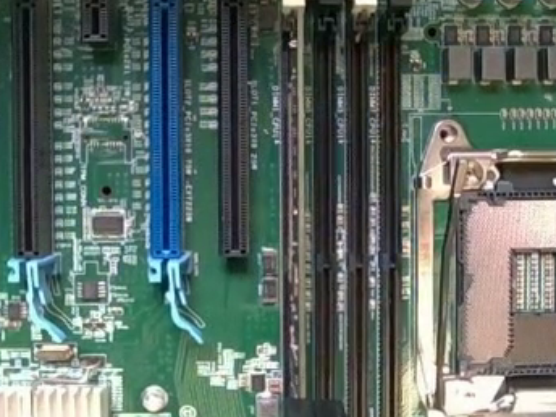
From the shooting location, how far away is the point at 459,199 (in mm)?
201

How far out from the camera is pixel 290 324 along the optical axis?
202mm

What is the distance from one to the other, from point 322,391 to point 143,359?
0.057 metres

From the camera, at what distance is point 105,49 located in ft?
0.640

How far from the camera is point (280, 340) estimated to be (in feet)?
0.665

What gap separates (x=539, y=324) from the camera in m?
0.205

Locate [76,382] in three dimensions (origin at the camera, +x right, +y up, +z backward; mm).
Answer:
(-62, -53, -196)

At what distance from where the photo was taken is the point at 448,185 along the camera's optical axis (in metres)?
0.201

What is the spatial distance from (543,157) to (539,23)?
0.043 m

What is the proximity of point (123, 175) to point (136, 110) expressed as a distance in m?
0.021

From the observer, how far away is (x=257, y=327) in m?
0.203

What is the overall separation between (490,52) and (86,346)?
0.509 feet

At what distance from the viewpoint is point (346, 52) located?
0.643ft

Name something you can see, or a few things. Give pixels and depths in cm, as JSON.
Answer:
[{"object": "CPU socket", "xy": [537, 280], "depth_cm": 20.5}]

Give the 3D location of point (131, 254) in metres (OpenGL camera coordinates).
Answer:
(-0.046, -0.014, -0.199)
